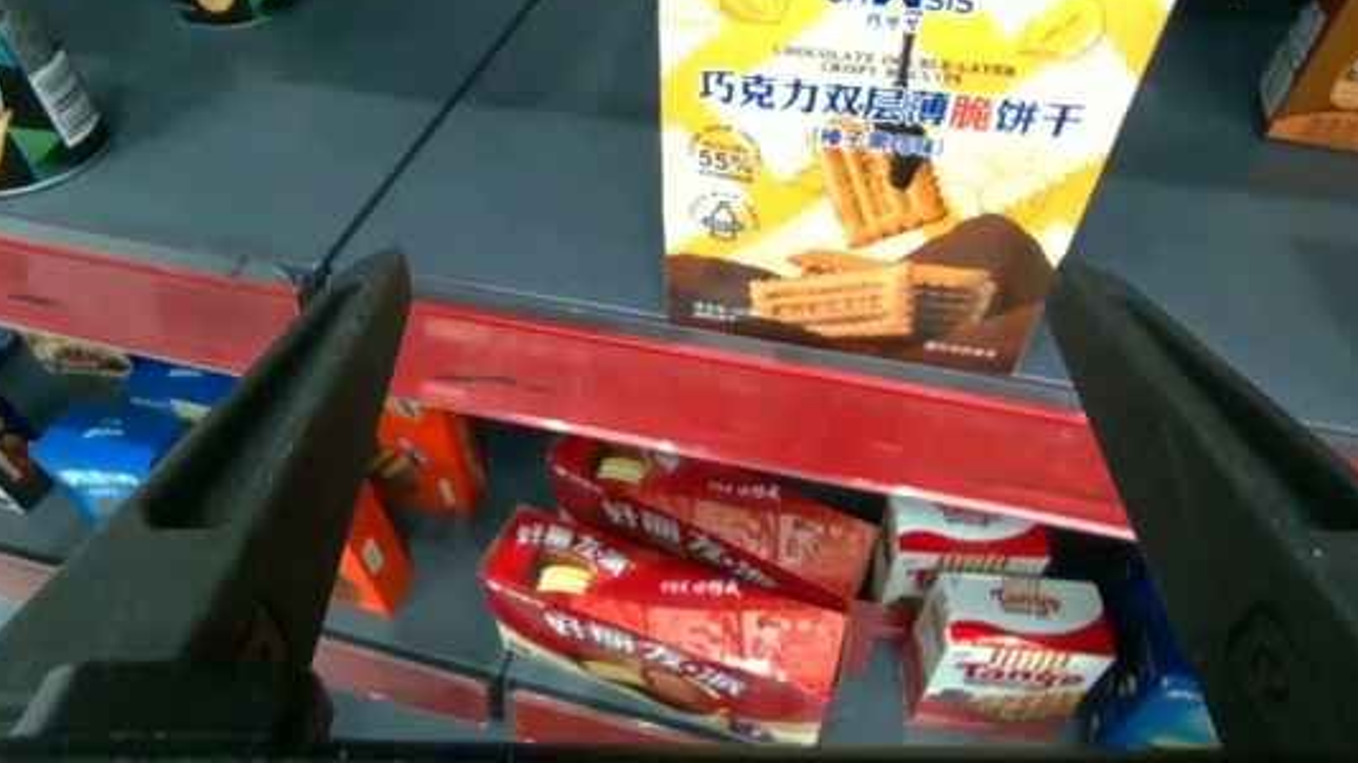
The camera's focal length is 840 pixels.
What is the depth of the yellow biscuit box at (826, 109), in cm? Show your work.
Real span ≈ 11.0 cm
Opposite edges: (661, 102), (1121, 124)
Apparent span = √((1121 - 661)² + (124 - 102)²) = 461 px
Distance from the camera = focal length × real span / apparent span = 840 × 11.0 / 461 = 20.0 cm
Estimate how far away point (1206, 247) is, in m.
0.30
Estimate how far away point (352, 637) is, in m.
0.62
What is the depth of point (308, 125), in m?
0.38
